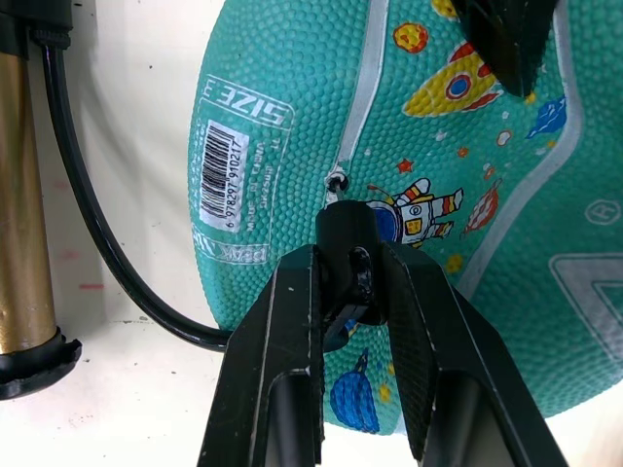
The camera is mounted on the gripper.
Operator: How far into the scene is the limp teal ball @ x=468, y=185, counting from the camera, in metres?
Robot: 0.114
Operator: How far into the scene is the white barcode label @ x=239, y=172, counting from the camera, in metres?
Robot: 0.109
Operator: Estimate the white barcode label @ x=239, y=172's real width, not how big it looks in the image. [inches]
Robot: 0.5
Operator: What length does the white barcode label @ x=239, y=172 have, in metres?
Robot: 0.031
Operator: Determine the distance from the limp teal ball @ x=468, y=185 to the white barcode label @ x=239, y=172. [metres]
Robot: 0.068
